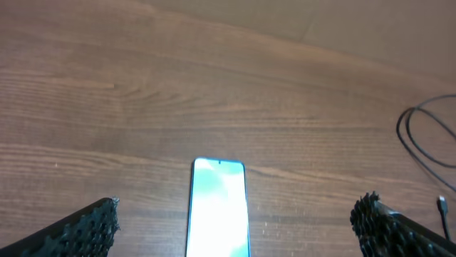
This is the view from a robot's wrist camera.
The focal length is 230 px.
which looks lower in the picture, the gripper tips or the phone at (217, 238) The phone at (217, 238) is lower in the picture.
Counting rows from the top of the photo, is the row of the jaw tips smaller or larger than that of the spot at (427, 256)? The row number is smaller for the jaw tips.
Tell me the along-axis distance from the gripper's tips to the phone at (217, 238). Looks like 12 centimetres.
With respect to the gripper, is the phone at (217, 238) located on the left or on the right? Left, as far as I can tell.
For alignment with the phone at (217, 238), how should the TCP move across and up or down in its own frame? Move 1 centimetre left and 17 centimetres down.
